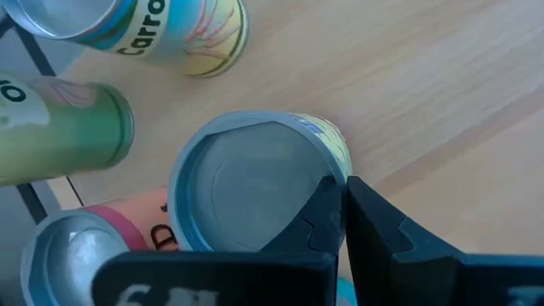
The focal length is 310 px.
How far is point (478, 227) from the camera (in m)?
0.32
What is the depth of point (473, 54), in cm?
17.8
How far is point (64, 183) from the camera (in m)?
0.25
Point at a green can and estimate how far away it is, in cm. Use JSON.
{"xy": [64, 118], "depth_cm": 18.4}
